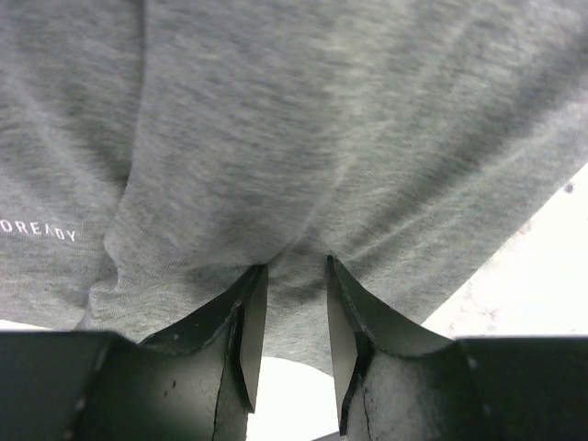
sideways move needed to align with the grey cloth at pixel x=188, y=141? 31 millimetres to the left, more or less.
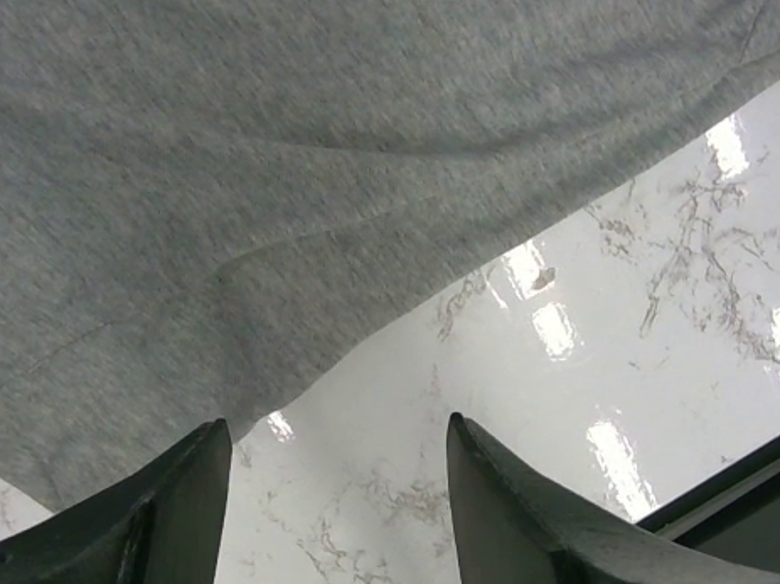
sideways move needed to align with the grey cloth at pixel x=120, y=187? 78 millimetres to the left, more or less.
